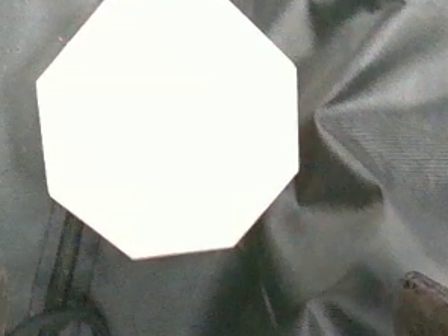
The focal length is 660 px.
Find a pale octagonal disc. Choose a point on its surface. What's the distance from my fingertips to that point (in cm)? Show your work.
Where the fingertips would meet: at (197, 282), depth ≈ 14.9 cm
Pale octagonal disc: at (170, 121), depth ≈ 15.8 cm
Ahead = object depth − fingertip depth = 15.8 − 14.9 = 0.9 cm
Right of the fingertips ≈ -0.7 cm
Down from the fingertips ≈ -3.8 cm
Straight-line distance = √(ahead² + right² + down²) = √(0.9² + (-0.7)² + (-3.8)²) = 4.0 cm
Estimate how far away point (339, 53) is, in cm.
17.0
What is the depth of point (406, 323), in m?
0.140
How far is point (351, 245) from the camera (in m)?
0.163
